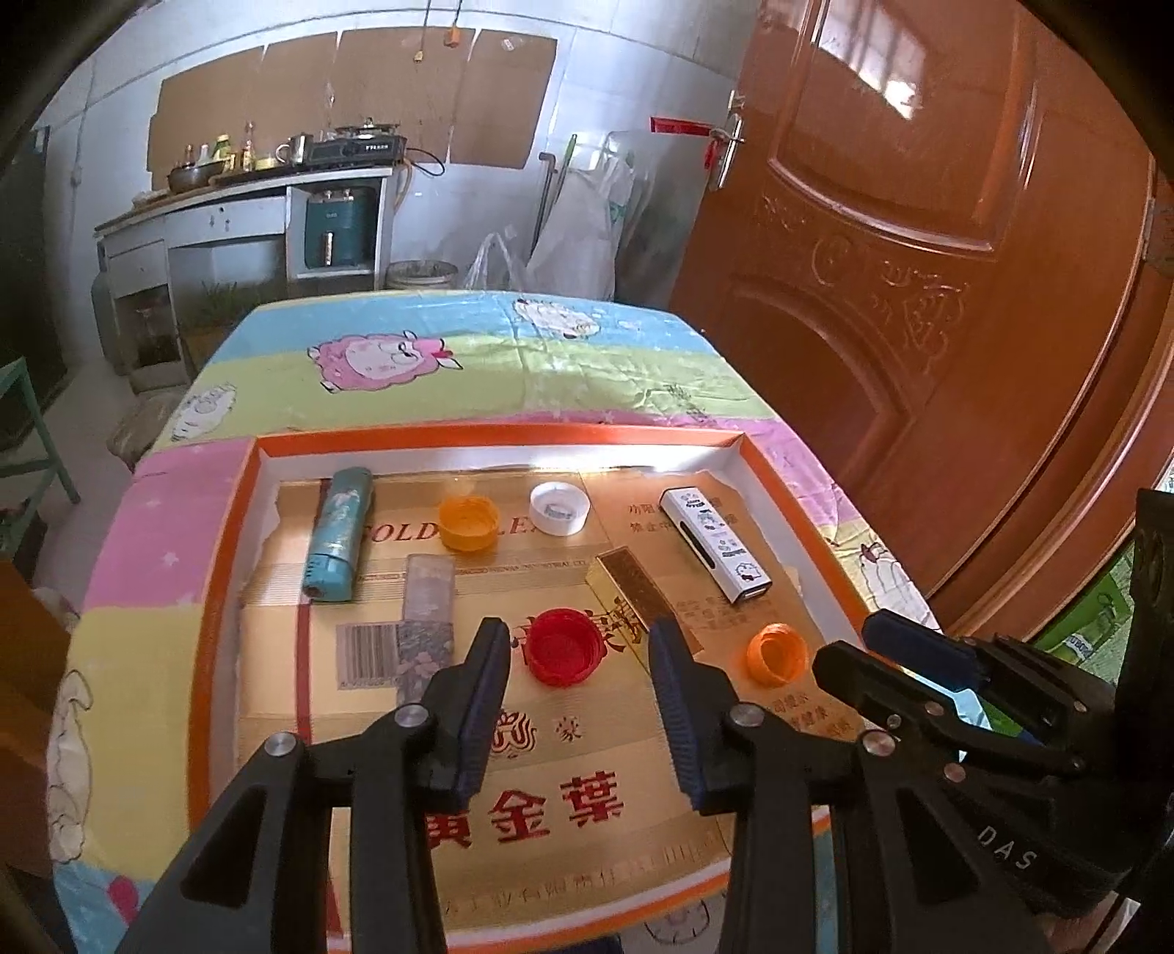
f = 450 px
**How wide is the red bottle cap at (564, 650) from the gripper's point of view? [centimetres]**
I'd say 3 cm.

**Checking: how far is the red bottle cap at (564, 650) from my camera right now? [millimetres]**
The camera is 174 mm from the red bottle cap at (564, 650).

